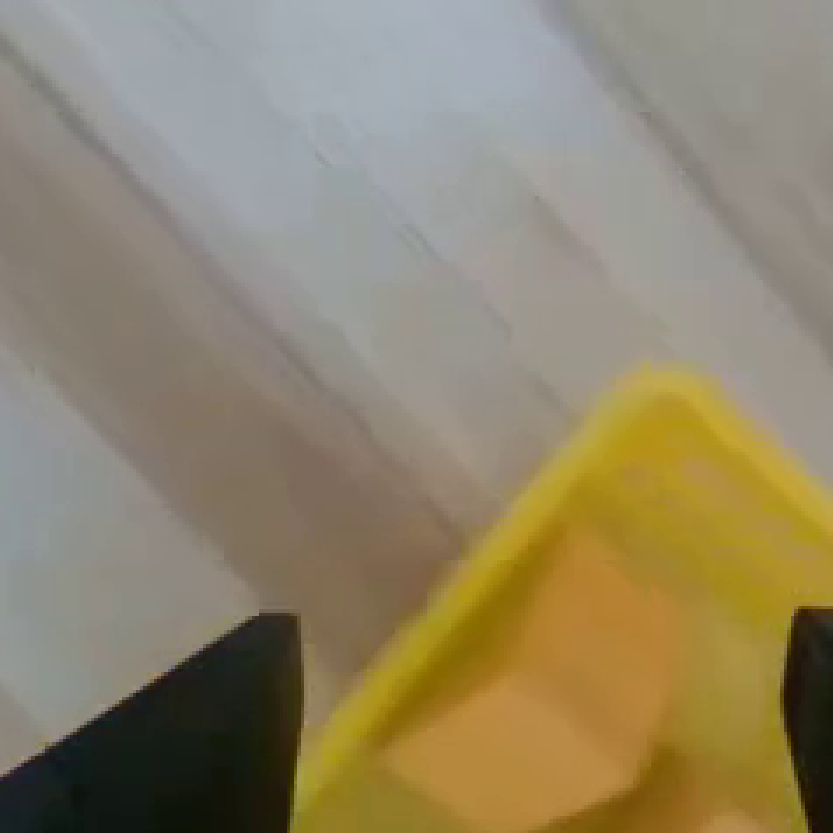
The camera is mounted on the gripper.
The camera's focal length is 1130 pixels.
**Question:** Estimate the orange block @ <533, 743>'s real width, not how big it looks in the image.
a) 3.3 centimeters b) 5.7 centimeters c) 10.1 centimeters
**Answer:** a)

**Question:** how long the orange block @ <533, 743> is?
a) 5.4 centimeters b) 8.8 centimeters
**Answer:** a)

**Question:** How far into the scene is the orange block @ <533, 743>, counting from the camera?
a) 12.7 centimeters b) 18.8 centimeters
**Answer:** b)

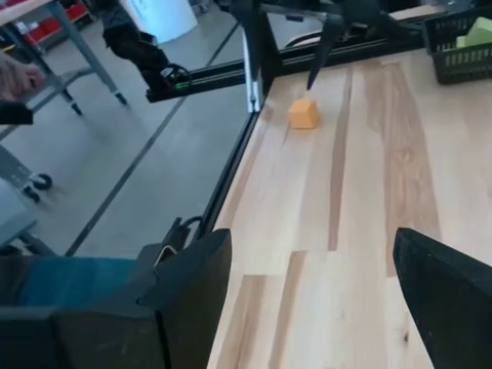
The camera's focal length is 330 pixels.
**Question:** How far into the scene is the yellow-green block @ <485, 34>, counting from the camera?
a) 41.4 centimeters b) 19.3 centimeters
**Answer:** a)

